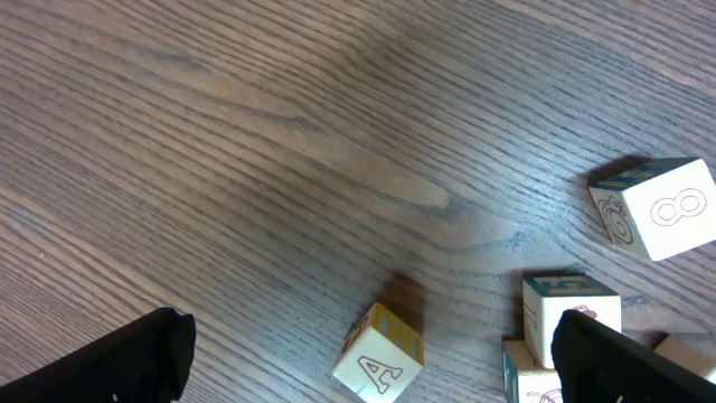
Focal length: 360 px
If I wanted my jaws lined up with the cube at (655,202), how far would I slide sideways?
Right 11.3cm.
Determine the axial distance between the fingertips and the cube at (655,202).
5.3cm.
In the wrist-mounted camera's picture, how far above or below the tool's aim does the cube at (655,202) appear?
Up 1.2cm.
